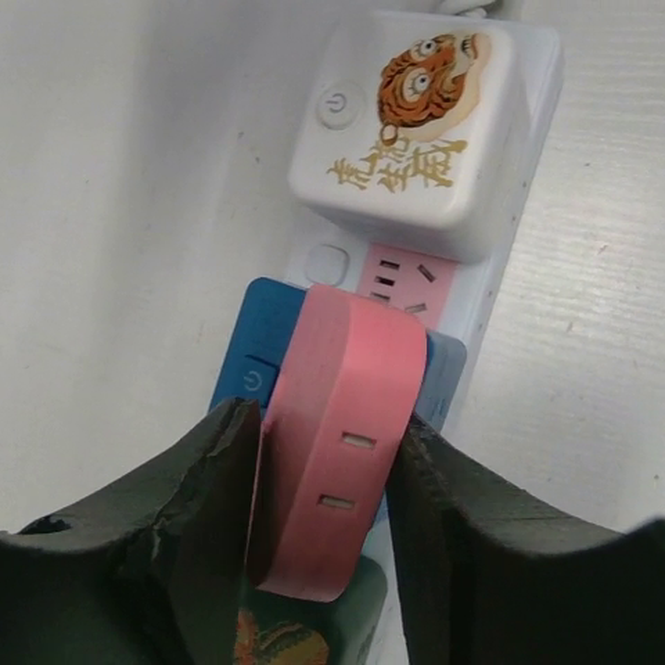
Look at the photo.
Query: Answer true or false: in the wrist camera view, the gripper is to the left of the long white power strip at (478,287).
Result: true
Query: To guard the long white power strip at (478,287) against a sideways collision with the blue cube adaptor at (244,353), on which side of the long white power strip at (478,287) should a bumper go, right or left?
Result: left
